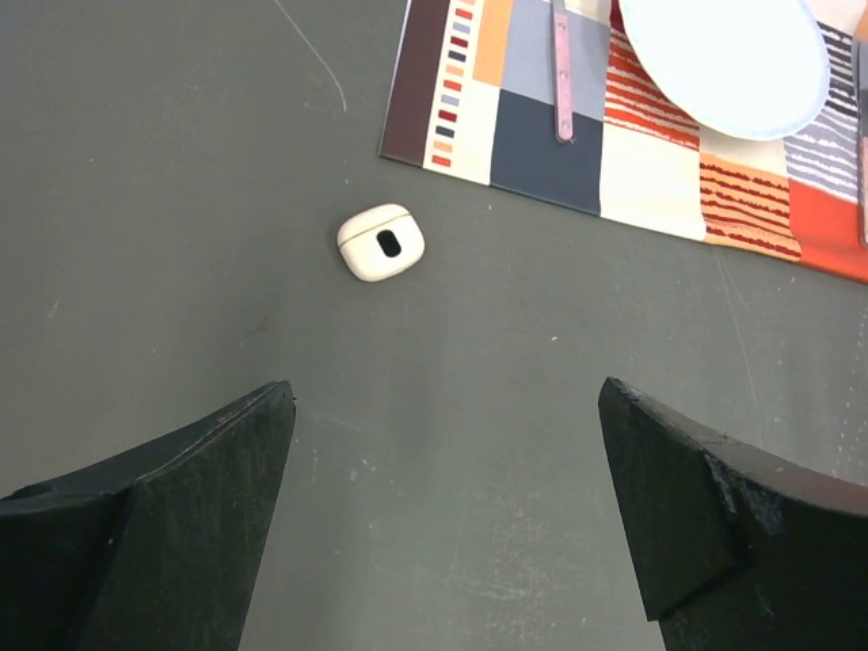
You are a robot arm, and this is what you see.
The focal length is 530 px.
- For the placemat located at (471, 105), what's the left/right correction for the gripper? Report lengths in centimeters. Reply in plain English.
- Relative to the jaws, the side-to-side position of the placemat located at (471, 105) is 1.9 centimeters right.
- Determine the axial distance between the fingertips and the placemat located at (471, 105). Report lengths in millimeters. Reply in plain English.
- Counting only the direction the gripper points, the placemat located at (471, 105) is ahead of the jaw tips by 311 millimeters.
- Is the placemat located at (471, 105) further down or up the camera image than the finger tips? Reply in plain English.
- The placemat located at (471, 105) is further up in the camera image.
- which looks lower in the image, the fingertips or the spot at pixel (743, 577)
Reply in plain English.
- The spot at pixel (743, 577) is lower in the image.
